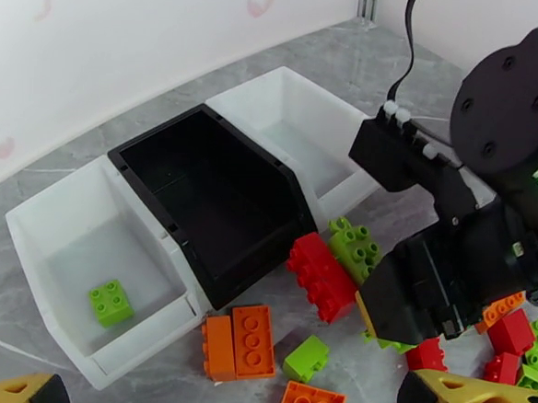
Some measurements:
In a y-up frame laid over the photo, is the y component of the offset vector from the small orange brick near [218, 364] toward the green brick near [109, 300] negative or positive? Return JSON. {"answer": "positive"}
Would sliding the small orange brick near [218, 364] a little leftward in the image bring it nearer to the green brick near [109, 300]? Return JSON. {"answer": "yes"}
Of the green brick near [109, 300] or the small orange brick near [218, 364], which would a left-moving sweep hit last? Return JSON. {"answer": "the green brick"}
